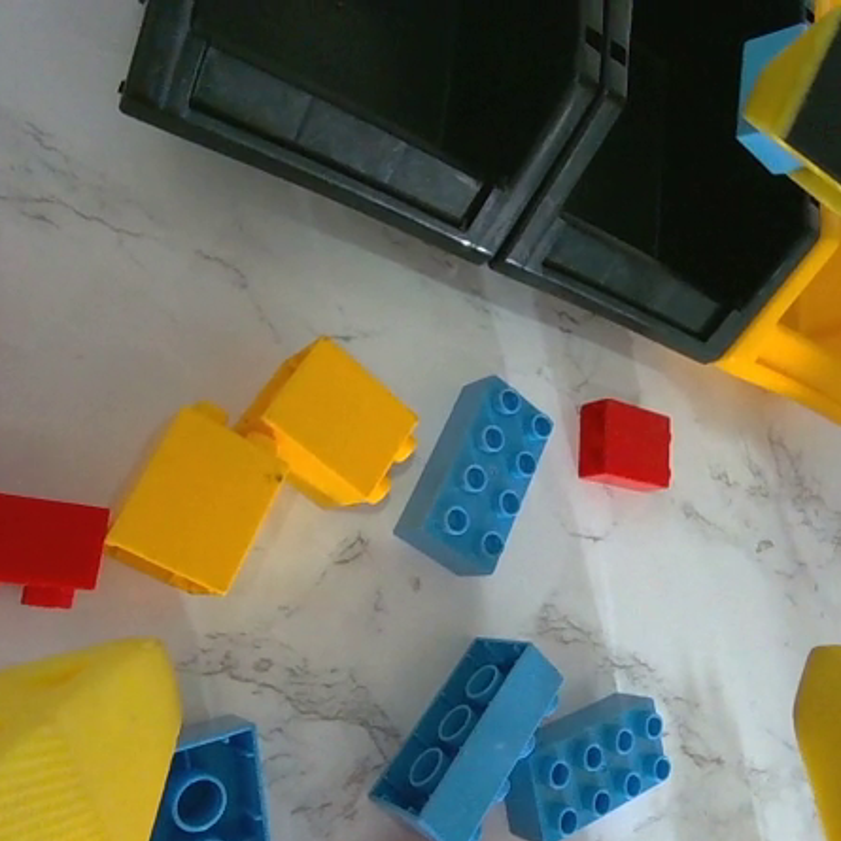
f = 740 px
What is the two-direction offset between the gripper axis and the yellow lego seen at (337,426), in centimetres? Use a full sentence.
The in-plane displacement from the gripper axis to the yellow lego seen at (337,426) amounts to 4.3 cm to the left and 2.5 cm down.
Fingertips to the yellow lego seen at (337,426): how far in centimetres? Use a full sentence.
Measured at the fingertips, my distance to the yellow lego seen at (337,426) is 12.7 cm.
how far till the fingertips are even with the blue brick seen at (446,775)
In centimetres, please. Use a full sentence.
The along-axis distance from the fingertips to the blue brick seen at (446,775) works out to 7.1 cm.
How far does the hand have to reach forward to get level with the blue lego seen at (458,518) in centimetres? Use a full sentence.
Looking down the gripper's axis, the fingertips are behind the blue lego seen at (458,518) by 13.1 cm.
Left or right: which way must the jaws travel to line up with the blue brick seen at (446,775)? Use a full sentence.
In this image, the blue brick seen at (446,775) sits on the gripper's left.
